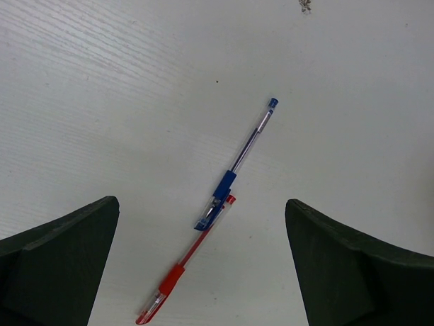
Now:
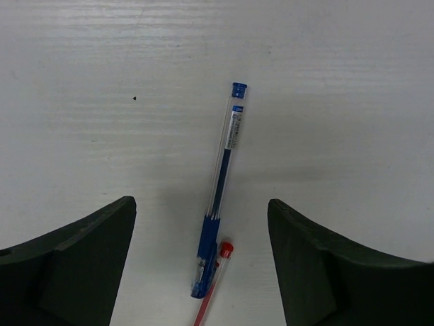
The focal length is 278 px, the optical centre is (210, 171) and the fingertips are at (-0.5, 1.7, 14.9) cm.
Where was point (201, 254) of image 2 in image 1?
[216, 194]
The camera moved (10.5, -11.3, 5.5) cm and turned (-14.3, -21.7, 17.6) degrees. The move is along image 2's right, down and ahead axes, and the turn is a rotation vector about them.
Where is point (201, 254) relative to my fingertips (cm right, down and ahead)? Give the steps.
Same point in image 1: (216, 194)
Lens distortion: small
Corrected for the turn = (216, 194) rotated by (14.3, 21.7, -17.6) degrees = (323, 103)
Shift in y = 103 - 254 = -151 px
Pixels from centre = 103 - 171 = -68 px
Depth = (focal length · move down - pixels from centre · move ahead) / shift = (278 · (-11.3) - (-68) · 5.5) / (-151) = (-3141.4 - (-374)) / (-151) = -2767.4 / (-151) = 18.3 cm
Right of the camera = (x - centre x) · depth / focal length = (201 - 210) · 18.3 / 278 = -0.6 cm
Down from the camera = (y - centre y) · depth / focal length = (254 - 171) · 18.3 / 278 = 5.5 cm
From the fingertips = (right, down, depth) - fingertips = (-0.6, 5.5, 18.3) - (-0.5, 1.7, 14.9) = (-0.1, 3.8, 3.4) cm
Between the fingers? no
